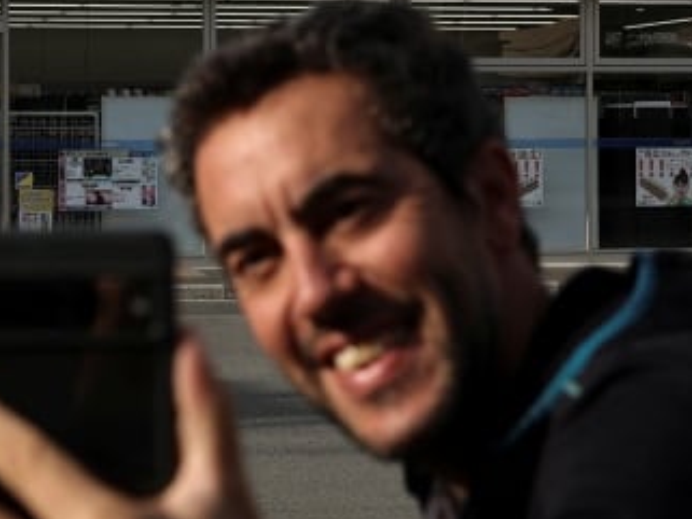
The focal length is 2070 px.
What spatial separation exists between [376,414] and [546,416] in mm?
138

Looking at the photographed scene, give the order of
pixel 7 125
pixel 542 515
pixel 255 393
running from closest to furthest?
1. pixel 542 515
2. pixel 255 393
3. pixel 7 125

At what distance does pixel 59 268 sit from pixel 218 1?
20298mm

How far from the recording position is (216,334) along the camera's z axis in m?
16.6

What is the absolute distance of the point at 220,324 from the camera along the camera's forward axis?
17.5 m

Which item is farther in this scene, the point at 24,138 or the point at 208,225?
the point at 24,138

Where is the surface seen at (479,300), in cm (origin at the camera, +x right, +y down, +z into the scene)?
(11, 3, 169)

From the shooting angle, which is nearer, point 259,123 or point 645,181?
point 259,123

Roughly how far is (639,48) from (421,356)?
2064 cm

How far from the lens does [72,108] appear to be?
68.8ft

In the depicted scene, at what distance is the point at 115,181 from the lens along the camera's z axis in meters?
21.0

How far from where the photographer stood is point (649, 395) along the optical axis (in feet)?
4.94

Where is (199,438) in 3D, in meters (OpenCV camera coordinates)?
(-0.07, 0.09, 1.05)

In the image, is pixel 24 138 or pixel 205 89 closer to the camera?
pixel 205 89

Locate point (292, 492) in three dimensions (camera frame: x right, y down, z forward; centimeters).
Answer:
(-26, 109, 981)

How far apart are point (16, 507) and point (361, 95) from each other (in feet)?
2.28

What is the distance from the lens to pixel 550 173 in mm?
21846

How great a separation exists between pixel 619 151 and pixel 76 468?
21156 millimetres

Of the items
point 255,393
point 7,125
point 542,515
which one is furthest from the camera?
point 7,125

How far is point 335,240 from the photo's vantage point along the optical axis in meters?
1.60

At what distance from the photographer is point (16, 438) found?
102cm

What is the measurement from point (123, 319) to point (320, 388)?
606mm

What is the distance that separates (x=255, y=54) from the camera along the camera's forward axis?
1.67m
